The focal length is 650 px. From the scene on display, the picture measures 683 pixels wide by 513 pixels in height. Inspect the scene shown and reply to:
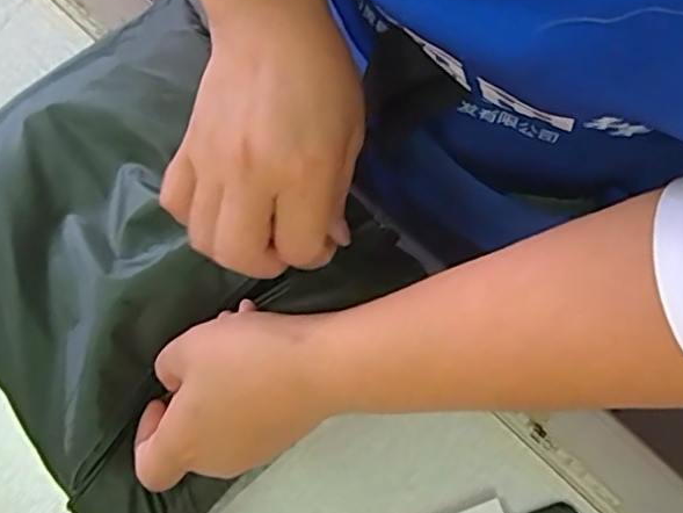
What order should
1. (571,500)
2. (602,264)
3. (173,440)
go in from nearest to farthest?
(602,264) → (173,440) → (571,500)

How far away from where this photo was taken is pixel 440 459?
39.0cm

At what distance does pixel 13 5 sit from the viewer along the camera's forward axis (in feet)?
1.54

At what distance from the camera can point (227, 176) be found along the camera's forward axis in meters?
0.28

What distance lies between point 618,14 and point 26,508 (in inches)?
15.65

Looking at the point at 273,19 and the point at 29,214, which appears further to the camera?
the point at 29,214

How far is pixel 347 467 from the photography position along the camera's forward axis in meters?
0.39

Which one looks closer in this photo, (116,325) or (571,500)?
(116,325)

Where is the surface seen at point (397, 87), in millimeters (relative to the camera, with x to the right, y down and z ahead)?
(28, -86, 326)

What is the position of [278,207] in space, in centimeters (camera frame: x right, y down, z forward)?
(-2.7, -2.2, 28.0)

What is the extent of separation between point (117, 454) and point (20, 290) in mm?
101

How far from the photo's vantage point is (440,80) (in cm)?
30.3

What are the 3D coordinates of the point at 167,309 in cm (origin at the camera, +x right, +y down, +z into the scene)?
(-9.1, 2.7, 34.6)

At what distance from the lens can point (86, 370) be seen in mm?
337

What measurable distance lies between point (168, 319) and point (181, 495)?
9.0cm

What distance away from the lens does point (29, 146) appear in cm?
36.6

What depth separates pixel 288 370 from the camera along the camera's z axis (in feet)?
0.93

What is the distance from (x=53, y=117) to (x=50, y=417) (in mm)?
166

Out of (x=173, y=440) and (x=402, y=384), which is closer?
(x=402, y=384)

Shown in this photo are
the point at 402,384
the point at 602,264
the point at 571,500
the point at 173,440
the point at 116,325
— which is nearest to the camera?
the point at 602,264

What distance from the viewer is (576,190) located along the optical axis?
1.245ft

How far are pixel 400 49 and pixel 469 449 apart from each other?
233 mm

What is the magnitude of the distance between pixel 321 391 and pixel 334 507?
0.427 ft
